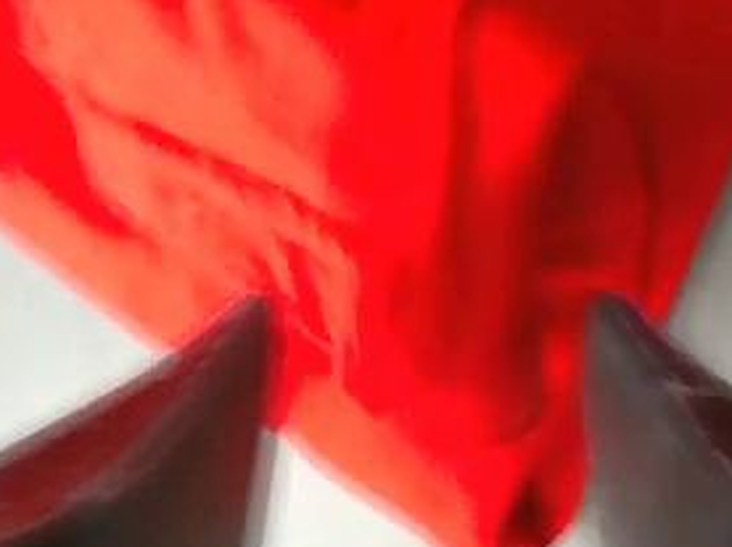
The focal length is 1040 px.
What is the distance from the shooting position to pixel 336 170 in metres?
0.155

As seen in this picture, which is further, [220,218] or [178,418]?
[220,218]

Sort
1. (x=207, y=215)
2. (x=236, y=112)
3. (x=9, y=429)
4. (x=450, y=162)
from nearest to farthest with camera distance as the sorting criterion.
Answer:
(x=450, y=162) < (x=236, y=112) < (x=207, y=215) < (x=9, y=429)

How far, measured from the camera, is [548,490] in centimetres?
19.3

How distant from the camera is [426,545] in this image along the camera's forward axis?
0.265 metres

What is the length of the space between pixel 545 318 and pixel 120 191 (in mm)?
91

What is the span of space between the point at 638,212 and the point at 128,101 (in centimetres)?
9.1

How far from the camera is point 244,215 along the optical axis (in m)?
0.179

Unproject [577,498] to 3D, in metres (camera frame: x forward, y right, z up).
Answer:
(0.201, 0.041, -0.043)

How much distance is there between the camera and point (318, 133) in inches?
6.12

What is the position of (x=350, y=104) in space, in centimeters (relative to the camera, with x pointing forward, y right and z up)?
(15.0, -0.2, 2.5)

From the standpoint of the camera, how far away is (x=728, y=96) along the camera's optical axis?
148 mm

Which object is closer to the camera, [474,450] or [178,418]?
[178,418]

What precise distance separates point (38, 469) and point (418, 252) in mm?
74

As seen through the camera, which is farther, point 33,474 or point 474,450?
point 474,450

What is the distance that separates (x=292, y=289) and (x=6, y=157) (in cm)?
10.3

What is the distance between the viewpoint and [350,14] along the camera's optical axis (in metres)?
0.148

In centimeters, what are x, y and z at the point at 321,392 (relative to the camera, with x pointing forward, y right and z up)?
(20.4, -0.8, -2.2)

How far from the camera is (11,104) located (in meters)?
0.245

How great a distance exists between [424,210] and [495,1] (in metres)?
0.032

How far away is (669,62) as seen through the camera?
15.0 cm

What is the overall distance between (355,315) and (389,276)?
1.3 cm

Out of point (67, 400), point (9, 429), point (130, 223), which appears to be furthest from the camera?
point (9, 429)
